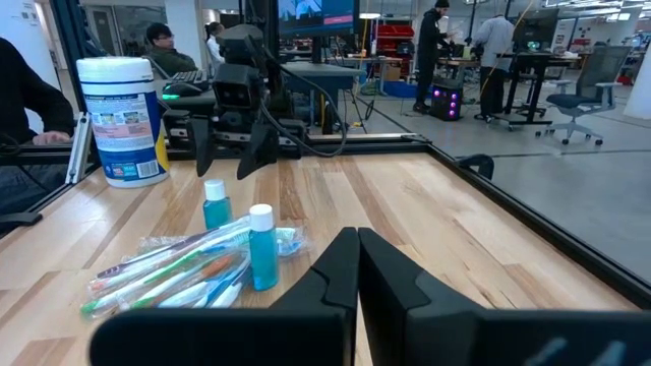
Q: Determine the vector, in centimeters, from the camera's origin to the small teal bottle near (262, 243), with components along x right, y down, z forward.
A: (-6.4, 5.9, 33.4)
